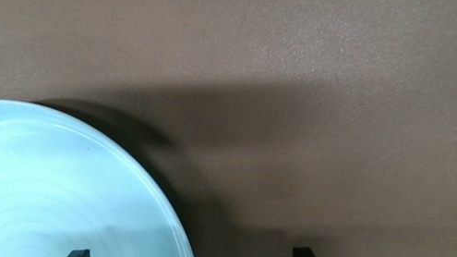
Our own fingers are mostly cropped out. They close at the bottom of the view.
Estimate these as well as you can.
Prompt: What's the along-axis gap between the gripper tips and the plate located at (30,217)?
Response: Something like 0.9 in.

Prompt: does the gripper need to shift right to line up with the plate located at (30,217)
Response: Nope.

